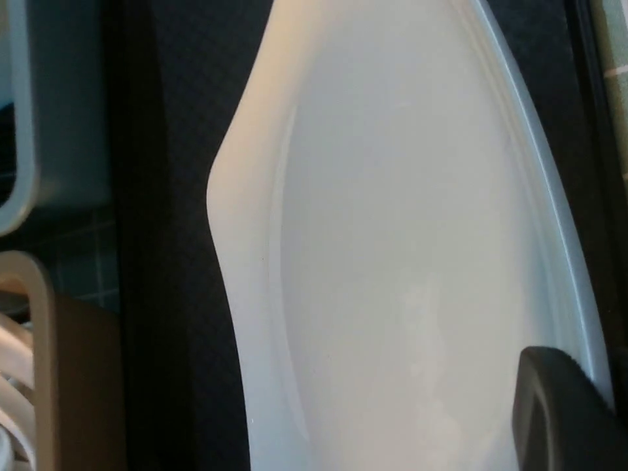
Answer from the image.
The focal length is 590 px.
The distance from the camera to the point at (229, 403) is 35.9 centimetres.
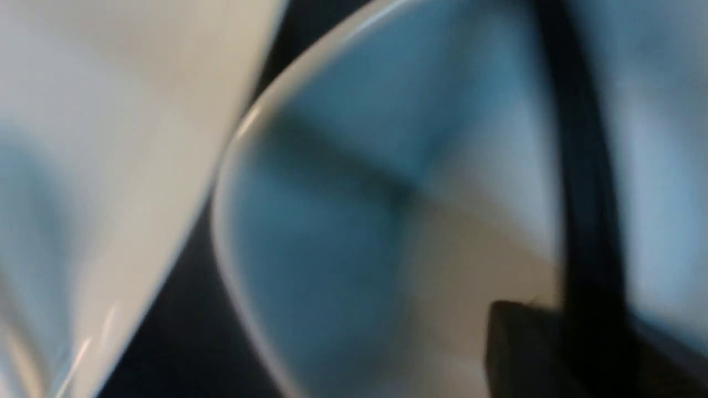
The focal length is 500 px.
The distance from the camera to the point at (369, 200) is 11.8 centimetres.
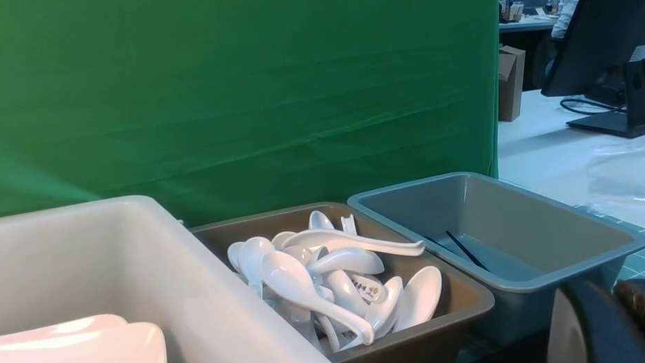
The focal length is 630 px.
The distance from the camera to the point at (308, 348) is 40.2 centimetres.
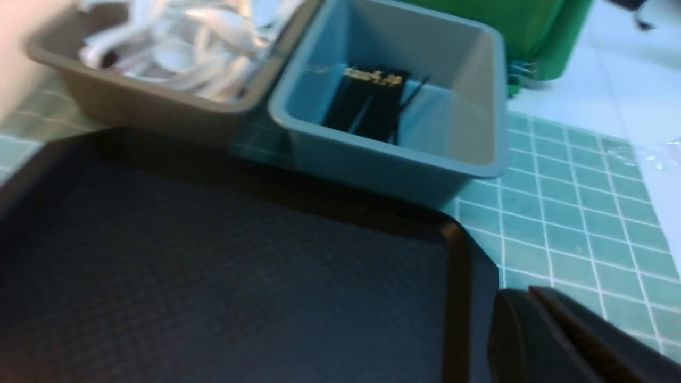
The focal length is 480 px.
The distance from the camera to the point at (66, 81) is 45.3 centimetres.
